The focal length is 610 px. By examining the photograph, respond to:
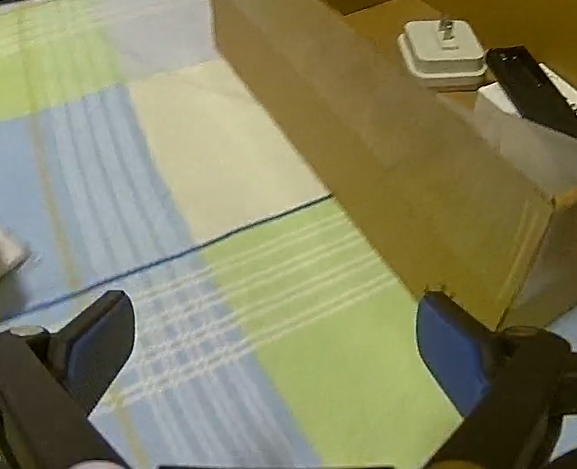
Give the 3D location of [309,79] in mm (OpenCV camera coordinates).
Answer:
(12, -89, 345)

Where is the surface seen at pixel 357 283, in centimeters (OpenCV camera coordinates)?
(3.9, 2.8, 34.3)

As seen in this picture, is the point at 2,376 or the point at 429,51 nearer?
the point at 2,376

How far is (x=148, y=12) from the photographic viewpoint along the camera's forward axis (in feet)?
1.70

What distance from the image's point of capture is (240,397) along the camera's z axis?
0.974 feet

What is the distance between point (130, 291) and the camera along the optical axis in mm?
335

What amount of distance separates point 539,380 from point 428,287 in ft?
0.77

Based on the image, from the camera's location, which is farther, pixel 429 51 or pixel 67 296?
pixel 429 51

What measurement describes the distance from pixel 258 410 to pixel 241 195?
0.474 ft

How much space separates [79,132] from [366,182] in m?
0.21

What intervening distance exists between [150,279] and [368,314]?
0.12m

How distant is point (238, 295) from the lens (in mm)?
337

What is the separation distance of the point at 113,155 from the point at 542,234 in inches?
11.33

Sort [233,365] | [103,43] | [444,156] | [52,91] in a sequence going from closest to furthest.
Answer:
[444,156], [233,365], [52,91], [103,43]

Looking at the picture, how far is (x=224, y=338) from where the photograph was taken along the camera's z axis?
319 mm

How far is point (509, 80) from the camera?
40.8 cm

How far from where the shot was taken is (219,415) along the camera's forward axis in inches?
11.45

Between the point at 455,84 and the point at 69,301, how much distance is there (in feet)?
1.03

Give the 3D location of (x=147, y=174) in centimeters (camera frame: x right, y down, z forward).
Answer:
(-9.2, -3.8, 39.2)

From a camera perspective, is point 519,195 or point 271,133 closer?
point 519,195

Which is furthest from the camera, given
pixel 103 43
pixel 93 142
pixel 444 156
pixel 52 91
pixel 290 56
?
pixel 103 43

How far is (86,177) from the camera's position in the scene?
389 millimetres

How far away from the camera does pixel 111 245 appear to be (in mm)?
355
